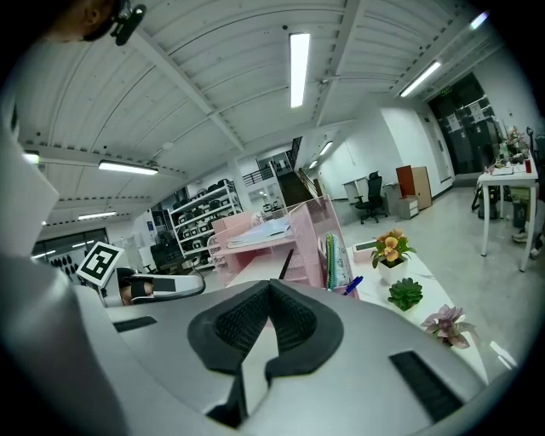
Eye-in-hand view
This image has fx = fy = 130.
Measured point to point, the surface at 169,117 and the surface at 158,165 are 1.56 meters apart.
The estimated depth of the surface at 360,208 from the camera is 2.66 meters.
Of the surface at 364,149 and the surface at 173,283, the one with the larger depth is the surface at 364,149.
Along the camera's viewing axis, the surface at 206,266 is 3.19 meters out.
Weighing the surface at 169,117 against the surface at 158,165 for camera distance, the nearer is the surface at 169,117.
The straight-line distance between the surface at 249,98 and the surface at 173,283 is 2.51 meters.
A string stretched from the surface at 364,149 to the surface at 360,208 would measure 1.66 meters.
